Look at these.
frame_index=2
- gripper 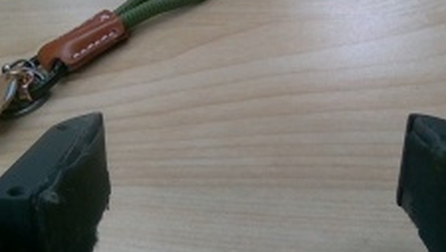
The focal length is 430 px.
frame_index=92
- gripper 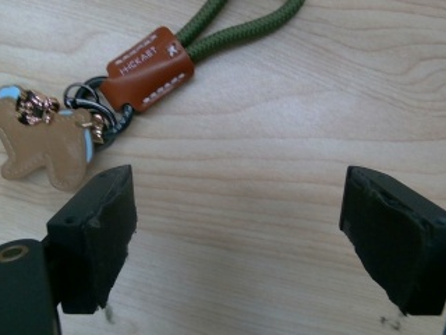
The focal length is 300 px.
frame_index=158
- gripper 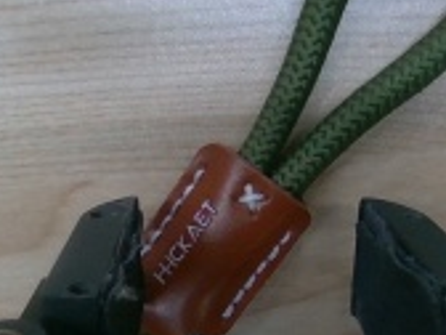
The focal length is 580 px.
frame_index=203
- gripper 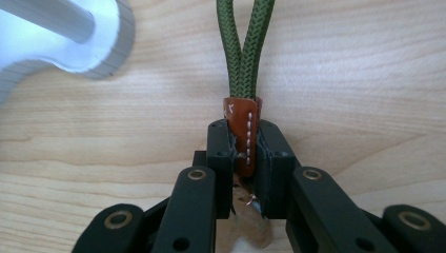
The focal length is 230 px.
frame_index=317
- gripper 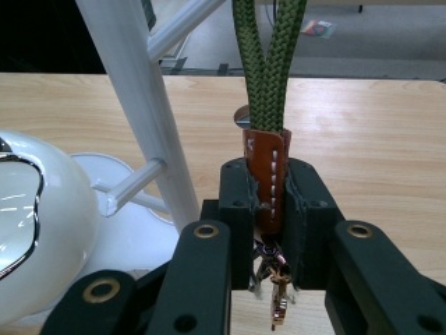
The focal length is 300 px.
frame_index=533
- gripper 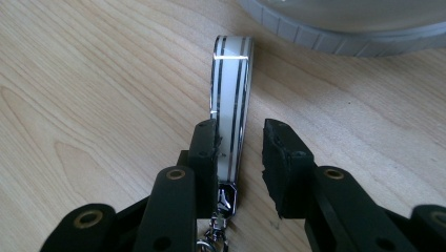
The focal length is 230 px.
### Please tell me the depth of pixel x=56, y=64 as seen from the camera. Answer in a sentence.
Pixel x=56, y=64 appears at a camera distance of 14.6 centimetres.

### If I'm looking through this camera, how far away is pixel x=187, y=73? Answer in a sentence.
From the lens, pixel x=187, y=73 is about 12.9 centimetres away.

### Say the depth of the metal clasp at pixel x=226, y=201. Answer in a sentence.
Looking through the camera, the metal clasp at pixel x=226, y=201 is about 11.5 centimetres away.

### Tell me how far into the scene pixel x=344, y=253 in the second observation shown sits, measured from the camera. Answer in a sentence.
Pixel x=344, y=253 in the second observation shown appears at a camera distance of 14.9 centimetres.

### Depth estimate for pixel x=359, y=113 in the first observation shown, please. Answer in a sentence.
Measured from the camera, pixel x=359, y=113 in the first observation shown is 14.9 centimetres away.

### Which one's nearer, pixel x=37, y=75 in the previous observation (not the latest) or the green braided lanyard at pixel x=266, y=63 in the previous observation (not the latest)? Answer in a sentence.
Between pixel x=37, y=75 in the previous observation (not the latest) and the green braided lanyard at pixel x=266, y=63 in the previous observation (not the latest), the one more in the foreground is the green braided lanyard at pixel x=266, y=63 in the previous observation (not the latest).

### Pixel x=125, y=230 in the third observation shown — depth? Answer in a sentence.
The distance between the lens and pixel x=125, y=230 in the third observation shown is 8.8 centimetres.

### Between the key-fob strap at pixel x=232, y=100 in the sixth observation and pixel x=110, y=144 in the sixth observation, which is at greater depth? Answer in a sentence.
Looking at the key-fob strap at pixel x=232, y=100 in the sixth observation and pixel x=110, y=144 in the sixth observation, the one further back is pixel x=110, y=144 in the sixth observation.

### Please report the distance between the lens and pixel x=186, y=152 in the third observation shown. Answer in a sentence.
The camera is separated from pixel x=186, y=152 in the third observation shown by 11.7 centimetres.

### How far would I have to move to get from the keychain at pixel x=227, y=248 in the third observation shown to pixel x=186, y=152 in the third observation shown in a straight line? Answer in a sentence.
The real-world distance between the keychain at pixel x=227, y=248 in the third observation shown and pixel x=186, y=152 in the third observation shown is approximately 2.2 centimetres.

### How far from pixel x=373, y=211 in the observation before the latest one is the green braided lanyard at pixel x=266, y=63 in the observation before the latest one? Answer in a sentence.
The straight-line distance between the green braided lanyard at pixel x=266, y=63 in the observation before the latest one and pixel x=373, y=211 in the observation before the latest one is 23.5 centimetres.

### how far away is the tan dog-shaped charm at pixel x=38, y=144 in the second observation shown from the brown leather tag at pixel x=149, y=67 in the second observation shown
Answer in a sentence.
The actual distance between the brown leather tag at pixel x=149, y=67 in the second observation shown and the tan dog-shaped charm at pixel x=38, y=144 in the second observation shown is close to 5.9 centimetres.

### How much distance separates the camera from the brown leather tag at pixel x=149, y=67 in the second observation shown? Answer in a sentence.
The range from the camera to the brown leather tag at pixel x=149, y=67 in the second observation shown is 12.6 centimetres.

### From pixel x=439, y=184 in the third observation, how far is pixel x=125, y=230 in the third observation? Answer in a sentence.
The vector from pixel x=439, y=184 in the third observation to pixel x=125, y=230 in the third observation has a length of 6.3 centimetres.

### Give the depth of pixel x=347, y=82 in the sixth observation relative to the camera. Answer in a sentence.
From the look of it, pixel x=347, y=82 in the sixth observation is 11.3 centimetres from the camera.

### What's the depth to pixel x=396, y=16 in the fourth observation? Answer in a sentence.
Relative to the camera, pixel x=396, y=16 in the fourth observation sits at a depth of 11.4 centimetres.

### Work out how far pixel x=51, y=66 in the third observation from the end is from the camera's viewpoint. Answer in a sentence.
The camera is separated from pixel x=51, y=66 in the third observation from the end by 15.9 centimetres.

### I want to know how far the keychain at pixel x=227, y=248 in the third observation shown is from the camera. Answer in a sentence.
The keychain at pixel x=227, y=248 in the third observation shown lies at roughly 10.7 centimetres from the camera.

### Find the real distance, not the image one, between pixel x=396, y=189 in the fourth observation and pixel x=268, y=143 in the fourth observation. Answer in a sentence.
The vector from pixel x=396, y=189 in the fourth observation to pixel x=268, y=143 in the fourth observation has a length of 8.1 centimetres.

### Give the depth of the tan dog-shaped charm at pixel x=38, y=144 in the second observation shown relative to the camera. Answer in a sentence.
The photo places the tan dog-shaped charm at pixel x=38, y=144 in the second observation shown at a depth of 12.8 centimetres.

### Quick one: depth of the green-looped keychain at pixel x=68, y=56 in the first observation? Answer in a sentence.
From the look of it, the green-looped keychain at pixel x=68, y=56 in the first observation is 18.7 centimetres from the camera.

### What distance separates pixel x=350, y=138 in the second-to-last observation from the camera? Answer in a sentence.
The distance from the camera to pixel x=350, y=138 in the second-to-last observation comes out to 33.1 centimetres.

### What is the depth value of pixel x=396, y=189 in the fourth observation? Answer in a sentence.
The depth at pixel x=396, y=189 in the fourth observation is 11.5 centimetres.

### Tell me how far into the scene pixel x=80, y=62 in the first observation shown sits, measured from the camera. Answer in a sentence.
Seen from the camera, pixel x=80, y=62 in the first observation shown lies at a depth of 18.9 centimetres.

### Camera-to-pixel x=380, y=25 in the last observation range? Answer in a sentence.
Pixel x=380, y=25 in the last observation sits 6.8 centimetres from the camera.

